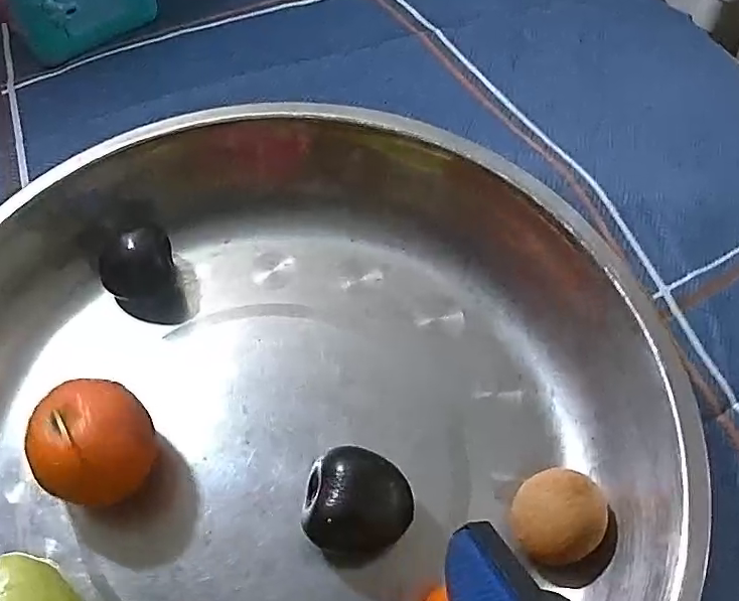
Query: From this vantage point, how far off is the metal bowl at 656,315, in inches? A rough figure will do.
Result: 7 in
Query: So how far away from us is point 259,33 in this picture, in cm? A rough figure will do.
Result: 28 cm
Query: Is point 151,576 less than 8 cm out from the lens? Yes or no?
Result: no
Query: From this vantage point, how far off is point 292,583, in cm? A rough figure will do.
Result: 15 cm
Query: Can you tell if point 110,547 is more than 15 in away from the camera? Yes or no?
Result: no
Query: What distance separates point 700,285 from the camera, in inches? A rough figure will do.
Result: 9 in
